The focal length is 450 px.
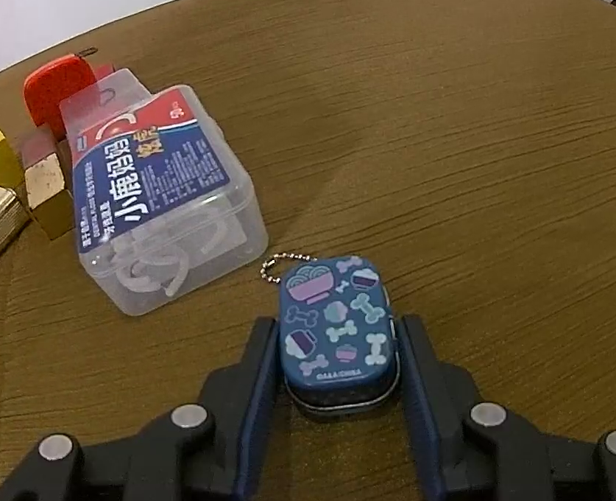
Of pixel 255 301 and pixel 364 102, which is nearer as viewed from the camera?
pixel 255 301

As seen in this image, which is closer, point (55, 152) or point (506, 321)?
point (506, 321)

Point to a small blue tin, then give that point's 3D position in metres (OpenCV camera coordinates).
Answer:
(335, 327), at (0.007, 0.019, 0.114)

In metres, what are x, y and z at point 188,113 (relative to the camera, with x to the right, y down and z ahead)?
(-0.049, -0.055, 0.176)

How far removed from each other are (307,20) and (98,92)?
0.164 m

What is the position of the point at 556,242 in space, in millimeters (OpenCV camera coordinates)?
(91, -1, 150)

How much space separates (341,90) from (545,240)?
0.138 metres

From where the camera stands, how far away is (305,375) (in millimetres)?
106

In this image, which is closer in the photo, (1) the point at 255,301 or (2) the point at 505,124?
(1) the point at 255,301

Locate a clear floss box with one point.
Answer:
(161, 200)

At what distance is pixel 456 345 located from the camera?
5.25 inches

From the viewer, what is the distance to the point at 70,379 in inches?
5.72

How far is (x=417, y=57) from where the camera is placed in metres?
0.250

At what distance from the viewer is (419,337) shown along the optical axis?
107 mm

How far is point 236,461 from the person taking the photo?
7.4 cm

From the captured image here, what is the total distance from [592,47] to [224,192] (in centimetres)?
25.9

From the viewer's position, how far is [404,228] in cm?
16.7

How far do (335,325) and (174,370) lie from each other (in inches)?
2.44

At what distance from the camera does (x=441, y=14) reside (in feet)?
0.951
